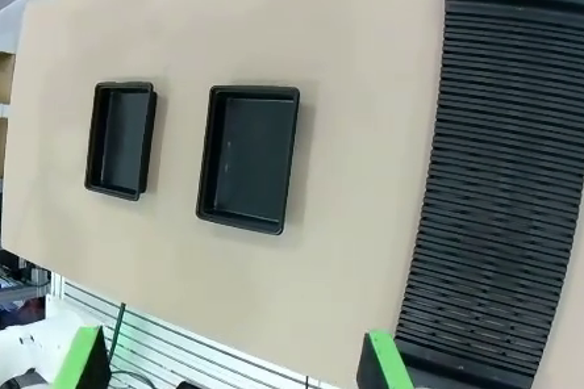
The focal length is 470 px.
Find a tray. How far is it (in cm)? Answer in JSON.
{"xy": [250, 125], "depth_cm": 64.8}
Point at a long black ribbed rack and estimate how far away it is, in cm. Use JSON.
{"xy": [517, 78], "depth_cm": 42.4}
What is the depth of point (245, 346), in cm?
66.5
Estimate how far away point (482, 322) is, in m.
0.457
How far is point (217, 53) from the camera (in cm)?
67.5
